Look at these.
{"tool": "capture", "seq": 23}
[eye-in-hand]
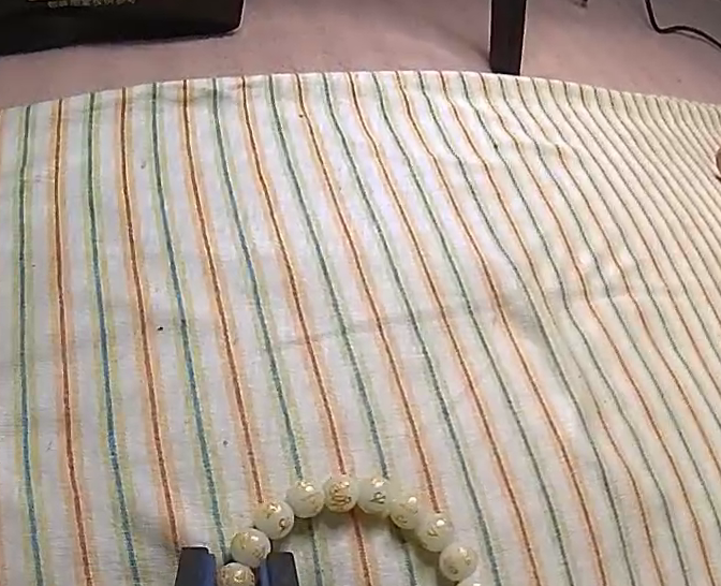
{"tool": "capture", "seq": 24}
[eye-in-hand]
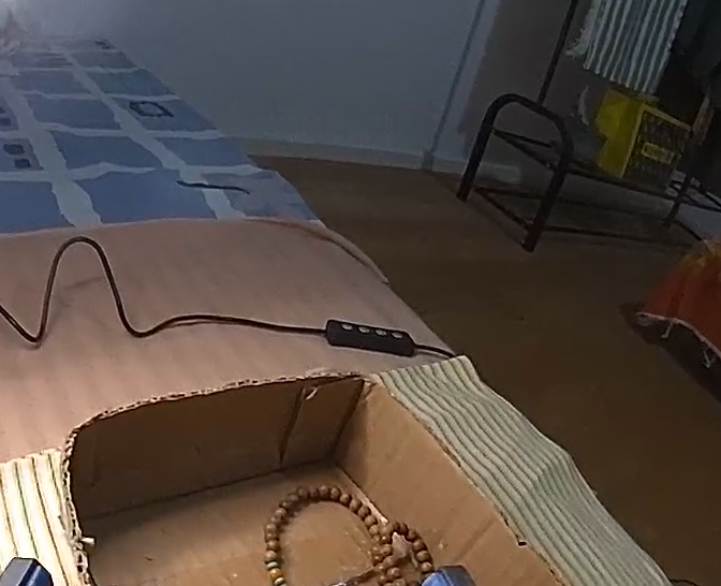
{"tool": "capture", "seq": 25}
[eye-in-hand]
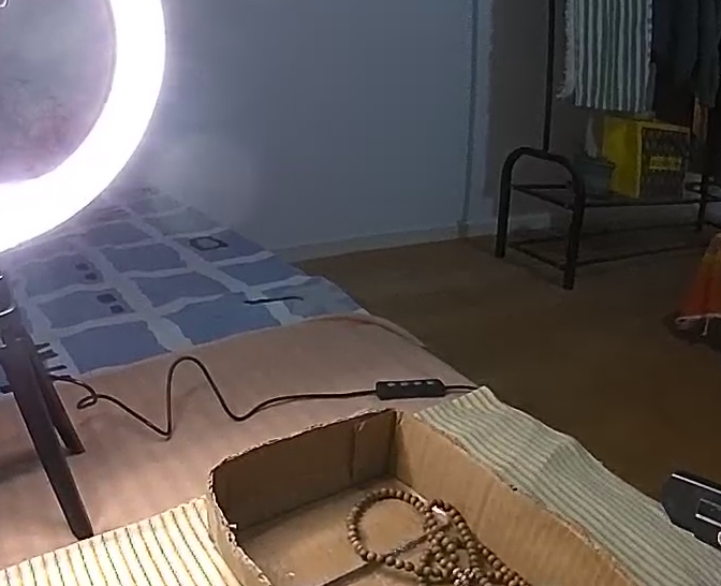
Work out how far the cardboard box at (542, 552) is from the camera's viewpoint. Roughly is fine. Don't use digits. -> Forty centimetres.
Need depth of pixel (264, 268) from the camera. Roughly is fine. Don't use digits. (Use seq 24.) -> Fifty-five centimetres.
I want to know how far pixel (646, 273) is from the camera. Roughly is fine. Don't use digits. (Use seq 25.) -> Two hundred sixteen centimetres.
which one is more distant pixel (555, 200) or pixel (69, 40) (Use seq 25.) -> Pixel (555, 200).
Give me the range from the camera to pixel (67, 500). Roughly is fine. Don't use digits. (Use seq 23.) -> Eleven centimetres.
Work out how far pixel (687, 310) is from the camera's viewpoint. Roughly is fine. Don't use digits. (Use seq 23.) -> Twenty centimetres.
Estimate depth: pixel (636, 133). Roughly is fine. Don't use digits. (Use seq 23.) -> Twenty-seven centimetres.
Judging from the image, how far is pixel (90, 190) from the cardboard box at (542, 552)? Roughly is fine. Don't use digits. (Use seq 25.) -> Thirty-nine centimetres.
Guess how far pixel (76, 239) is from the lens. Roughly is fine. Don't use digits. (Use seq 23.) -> Fifteen centimetres.
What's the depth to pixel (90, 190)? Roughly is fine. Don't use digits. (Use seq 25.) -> Forty-three centimetres.
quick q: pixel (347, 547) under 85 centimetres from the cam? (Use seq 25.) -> Yes.
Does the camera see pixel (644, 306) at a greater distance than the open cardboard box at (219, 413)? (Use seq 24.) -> Yes.
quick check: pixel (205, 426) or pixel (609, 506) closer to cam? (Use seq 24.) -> Pixel (205, 426).
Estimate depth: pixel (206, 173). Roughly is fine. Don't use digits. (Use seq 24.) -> Seventy-five centimetres.
